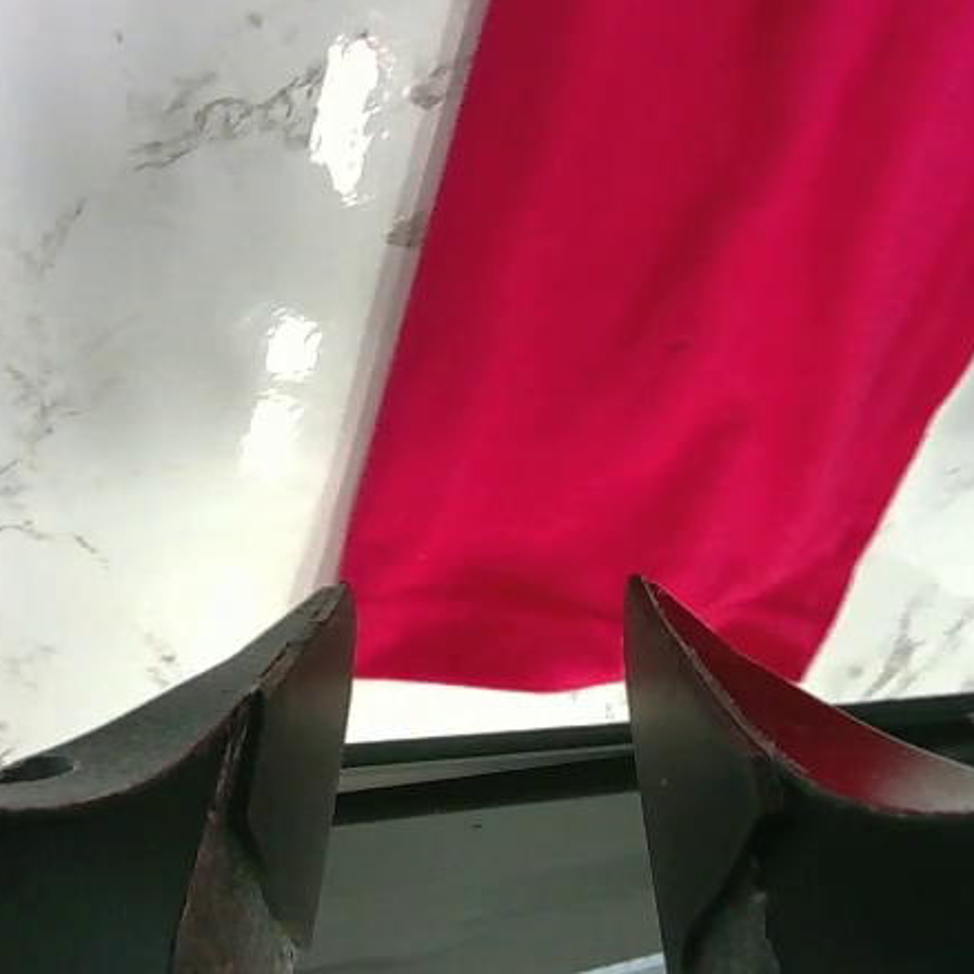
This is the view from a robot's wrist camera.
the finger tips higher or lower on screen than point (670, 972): higher
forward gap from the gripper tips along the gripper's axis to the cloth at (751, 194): 0.086 metres
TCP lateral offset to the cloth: 0.056 metres to the right
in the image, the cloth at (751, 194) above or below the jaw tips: above
